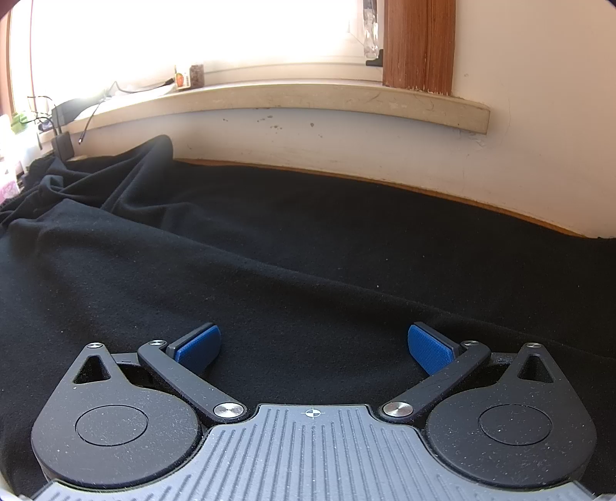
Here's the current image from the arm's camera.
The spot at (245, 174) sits 12 in from the camera.
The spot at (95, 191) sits 10 in from the camera.
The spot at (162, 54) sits 17 in from the camera.
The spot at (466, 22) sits 8 in from the camera.
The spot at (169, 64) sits 18 in from the camera.
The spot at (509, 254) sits 8 in from the camera.
